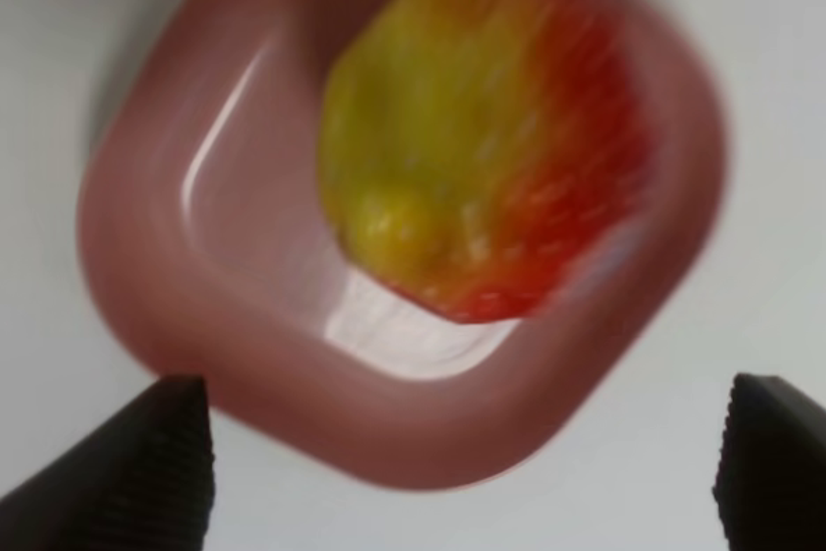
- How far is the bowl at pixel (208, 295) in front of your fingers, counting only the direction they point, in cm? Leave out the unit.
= 8.8
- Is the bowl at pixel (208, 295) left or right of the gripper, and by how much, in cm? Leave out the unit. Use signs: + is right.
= -5.8
